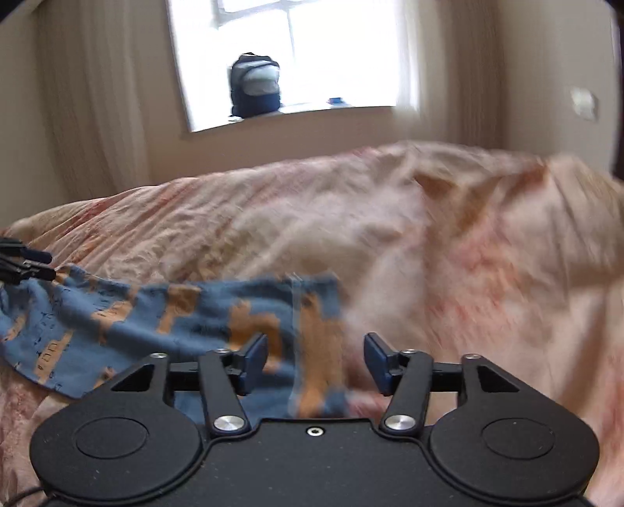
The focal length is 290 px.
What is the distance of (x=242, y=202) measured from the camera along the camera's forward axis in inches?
16.59

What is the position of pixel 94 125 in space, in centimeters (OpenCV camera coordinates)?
(-161.3, -103.7, 149.2)

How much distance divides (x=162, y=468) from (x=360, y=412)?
0.134 metres

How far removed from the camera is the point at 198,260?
0.330 m

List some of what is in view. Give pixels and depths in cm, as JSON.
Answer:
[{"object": "dark backpack", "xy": [256, 84], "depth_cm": 148.0}, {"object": "wrinkled pink floral cover", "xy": [468, 254], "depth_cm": 26.5}, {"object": "pants", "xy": [164, 324], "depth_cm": 24.7}]

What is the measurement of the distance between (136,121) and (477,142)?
205.1cm

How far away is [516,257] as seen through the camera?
0.230 meters

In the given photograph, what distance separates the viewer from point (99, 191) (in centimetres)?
175.7

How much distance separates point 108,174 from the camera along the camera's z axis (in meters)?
1.738

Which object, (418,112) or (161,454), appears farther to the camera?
(418,112)

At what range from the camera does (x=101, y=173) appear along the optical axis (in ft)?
5.564

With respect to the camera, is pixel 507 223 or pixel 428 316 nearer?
pixel 428 316

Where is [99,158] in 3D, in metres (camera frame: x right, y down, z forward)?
(-1.619, -0.819, 1.632)

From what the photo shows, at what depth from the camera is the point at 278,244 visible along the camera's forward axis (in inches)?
12.08

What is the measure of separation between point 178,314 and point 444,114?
148.8 centimetres

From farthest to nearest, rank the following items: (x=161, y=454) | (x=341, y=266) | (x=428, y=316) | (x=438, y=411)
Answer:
(x=341, y=266) → (x=428, y=316) → (x=438, y=411) → (x=161, y=454)

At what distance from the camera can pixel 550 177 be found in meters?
0.346

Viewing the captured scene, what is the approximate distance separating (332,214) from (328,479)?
31.0 cm
